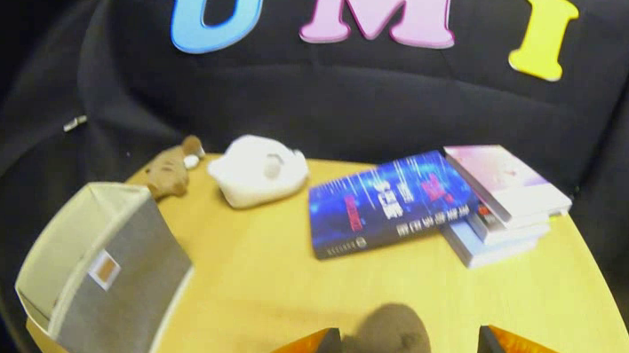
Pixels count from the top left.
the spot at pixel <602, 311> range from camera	0.224 metres
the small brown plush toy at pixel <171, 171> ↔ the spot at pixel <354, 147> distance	0.483 metres
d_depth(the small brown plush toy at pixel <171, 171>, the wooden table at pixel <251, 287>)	0.260 metres
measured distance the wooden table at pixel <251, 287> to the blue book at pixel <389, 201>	0.264 metres
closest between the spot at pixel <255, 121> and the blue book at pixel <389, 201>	The blue book at pixel <389, 201>
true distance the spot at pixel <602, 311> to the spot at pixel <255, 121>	0.915 metres
